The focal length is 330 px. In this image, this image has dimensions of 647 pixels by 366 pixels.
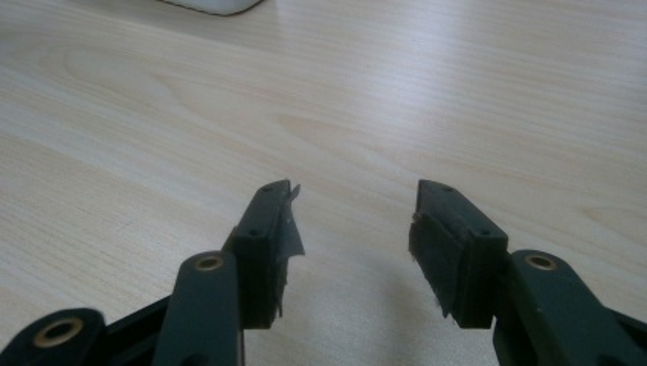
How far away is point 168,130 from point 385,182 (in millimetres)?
112

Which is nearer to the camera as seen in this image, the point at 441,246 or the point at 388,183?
the point at 441,246

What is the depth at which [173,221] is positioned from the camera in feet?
0.442

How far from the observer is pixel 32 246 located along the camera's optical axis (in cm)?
12.8

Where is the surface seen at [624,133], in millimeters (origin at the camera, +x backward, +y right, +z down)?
(-166, 152, -25)

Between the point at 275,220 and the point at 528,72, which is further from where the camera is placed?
the point at 528,72

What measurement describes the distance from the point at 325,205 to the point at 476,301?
0.077m

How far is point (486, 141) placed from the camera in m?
0.164

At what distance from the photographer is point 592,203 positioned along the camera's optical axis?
0.140m

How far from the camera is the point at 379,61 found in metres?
0.208

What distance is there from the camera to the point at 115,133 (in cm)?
16.7

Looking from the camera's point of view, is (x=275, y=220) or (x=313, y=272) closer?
(x=275, y=220)

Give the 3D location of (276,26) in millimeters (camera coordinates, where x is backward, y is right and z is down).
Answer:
(-237, -33, -112)

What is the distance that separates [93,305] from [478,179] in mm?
159

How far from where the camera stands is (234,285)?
0.192 ft

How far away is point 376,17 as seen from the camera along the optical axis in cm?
24.6

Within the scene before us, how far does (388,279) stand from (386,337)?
20 mm

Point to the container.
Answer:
(214, 5)
